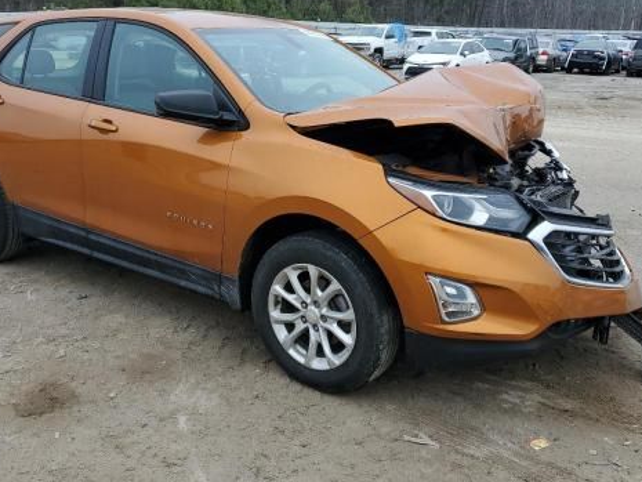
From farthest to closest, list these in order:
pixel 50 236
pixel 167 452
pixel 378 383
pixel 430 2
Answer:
pixel 430 2 → pixel 50 236 → pixel 378 383 → pixel 167 452

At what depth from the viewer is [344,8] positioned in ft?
209

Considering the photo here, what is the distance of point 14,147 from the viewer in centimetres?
456

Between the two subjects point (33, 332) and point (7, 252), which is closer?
point (33, 332)

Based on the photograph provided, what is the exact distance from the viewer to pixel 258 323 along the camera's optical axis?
365 cm

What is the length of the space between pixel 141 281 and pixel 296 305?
5.64 ft

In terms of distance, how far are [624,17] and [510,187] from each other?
8469 cm

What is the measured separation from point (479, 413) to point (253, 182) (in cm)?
146

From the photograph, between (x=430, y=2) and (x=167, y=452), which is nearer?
(x=167, y=452)

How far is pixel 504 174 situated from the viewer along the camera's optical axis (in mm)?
3757

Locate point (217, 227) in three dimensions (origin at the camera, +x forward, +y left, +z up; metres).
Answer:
(3.65, 0.51, 0.07)

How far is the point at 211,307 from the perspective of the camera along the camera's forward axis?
4.46 meters

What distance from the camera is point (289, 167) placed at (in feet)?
11.1

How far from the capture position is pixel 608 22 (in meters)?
79.8

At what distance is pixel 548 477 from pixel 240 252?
165 cm

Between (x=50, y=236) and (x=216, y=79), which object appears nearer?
(x=216, y=79)

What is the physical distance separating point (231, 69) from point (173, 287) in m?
1.59

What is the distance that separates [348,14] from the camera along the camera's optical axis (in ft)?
181

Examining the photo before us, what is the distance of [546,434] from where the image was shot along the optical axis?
128 inches

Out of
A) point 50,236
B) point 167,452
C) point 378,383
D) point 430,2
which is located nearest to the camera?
point 167,452

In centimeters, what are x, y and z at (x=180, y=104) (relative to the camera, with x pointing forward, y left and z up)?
(350, 67, 65)

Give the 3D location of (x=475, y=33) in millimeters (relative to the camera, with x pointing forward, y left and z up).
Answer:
(49142, -10178, 13648)

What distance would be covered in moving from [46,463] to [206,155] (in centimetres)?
156
